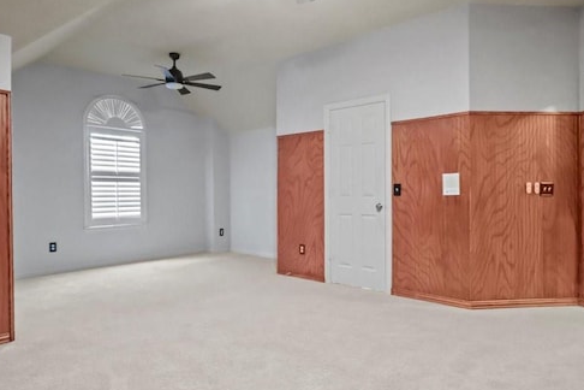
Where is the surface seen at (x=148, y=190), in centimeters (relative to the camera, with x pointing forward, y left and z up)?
(674, 228, 7)

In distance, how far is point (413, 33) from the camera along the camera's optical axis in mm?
4240

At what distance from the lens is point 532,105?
393 cm

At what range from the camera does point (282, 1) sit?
378 centimetres

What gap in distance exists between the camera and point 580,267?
3.92 metres

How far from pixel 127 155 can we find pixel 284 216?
8.91 ft

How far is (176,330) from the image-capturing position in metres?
3.33

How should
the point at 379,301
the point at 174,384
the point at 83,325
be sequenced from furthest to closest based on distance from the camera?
the point at 379,301
the point at 83,325
the point at 174,384

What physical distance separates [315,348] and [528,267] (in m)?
2.31

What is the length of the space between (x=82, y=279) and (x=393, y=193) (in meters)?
3.92

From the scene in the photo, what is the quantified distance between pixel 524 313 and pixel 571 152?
5.11 feet

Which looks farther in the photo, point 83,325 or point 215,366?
point 83,325

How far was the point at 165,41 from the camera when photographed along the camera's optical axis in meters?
4.71

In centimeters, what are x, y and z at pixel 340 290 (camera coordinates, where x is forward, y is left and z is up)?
(462, -53, -104)

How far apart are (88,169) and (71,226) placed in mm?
836

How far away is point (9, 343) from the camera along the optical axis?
3.09 meters

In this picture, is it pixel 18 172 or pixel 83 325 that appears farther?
pixel 18 172

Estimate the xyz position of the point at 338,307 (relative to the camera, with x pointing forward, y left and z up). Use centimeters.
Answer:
(394, -43, -104)

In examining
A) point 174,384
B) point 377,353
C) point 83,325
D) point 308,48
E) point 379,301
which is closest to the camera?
point 174,384

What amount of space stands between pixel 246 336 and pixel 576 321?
105 inches

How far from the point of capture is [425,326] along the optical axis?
11.1ft

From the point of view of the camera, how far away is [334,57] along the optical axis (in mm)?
4928
